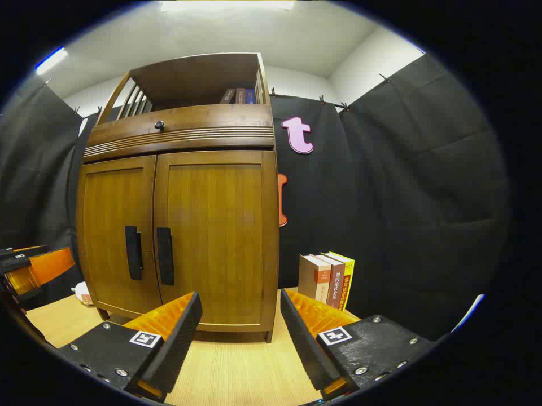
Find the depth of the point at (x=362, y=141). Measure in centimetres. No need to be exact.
Approximately 105 cm.
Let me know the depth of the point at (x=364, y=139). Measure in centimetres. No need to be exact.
104 cm.
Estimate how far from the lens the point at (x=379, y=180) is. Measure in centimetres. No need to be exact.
Its depth is about 97 cm.
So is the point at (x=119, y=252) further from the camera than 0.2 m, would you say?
yes
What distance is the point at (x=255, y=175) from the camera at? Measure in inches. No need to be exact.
Approximately 16 in.
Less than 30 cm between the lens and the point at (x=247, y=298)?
no
